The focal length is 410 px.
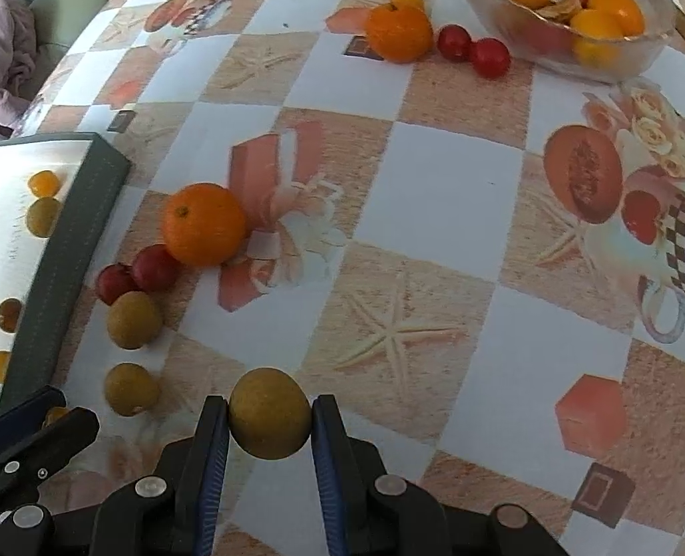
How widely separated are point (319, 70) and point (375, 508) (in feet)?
0.715

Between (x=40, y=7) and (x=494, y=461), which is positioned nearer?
(x=494, y=461)

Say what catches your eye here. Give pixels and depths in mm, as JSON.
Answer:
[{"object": "mandarin", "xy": [399, 32], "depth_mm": 180}, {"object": "round brownish-yellow fruit", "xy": [269, 428], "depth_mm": 105}]

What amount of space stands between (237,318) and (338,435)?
9.5 centimetres

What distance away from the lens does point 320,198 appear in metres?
0.186

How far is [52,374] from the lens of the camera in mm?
193

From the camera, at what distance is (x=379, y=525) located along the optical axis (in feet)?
0.228

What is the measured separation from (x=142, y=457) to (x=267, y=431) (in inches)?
4.15

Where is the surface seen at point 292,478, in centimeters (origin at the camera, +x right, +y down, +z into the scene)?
(-1.8, 8.0, 14.8)

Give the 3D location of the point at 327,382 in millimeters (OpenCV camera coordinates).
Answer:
(-5, 41, 158)

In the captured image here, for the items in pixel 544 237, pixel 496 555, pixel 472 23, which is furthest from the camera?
pixel 472 23

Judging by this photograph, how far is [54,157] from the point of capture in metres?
0.238

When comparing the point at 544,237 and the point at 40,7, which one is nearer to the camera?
the point at 544,237

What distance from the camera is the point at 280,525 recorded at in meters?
0.142

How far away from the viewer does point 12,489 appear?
9.6 cm

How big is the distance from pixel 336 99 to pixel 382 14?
2.14 inches

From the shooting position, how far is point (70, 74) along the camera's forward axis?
0.293 metres

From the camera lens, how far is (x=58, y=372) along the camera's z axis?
0.193 metres
